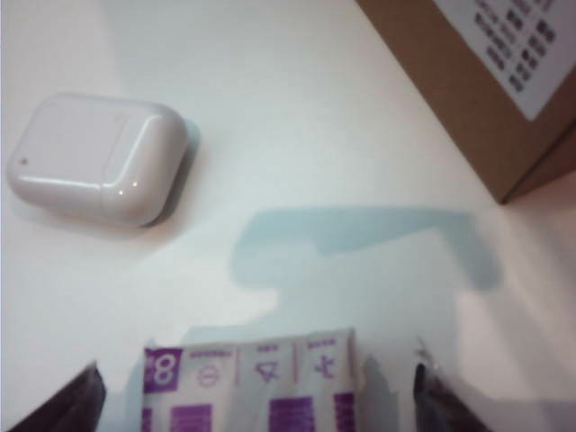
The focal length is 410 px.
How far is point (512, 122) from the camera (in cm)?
10.6
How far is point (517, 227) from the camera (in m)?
0.128
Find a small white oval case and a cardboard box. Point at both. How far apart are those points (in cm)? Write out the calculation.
Small white oval case: at (94, 157), depth ≈ 12.7 cm
Cardboard box: at (517, 153), depth ≈ 11.0 cm
Offset in the image plane ≈ 12.1 cm
Depth offset = 12.7 - 11.0 = 1.7 cm
Distance = √(offset in the image plane² + depth offset²) = √(12.1² + 1.7²) = 12.2 cm
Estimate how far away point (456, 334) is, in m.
0.118
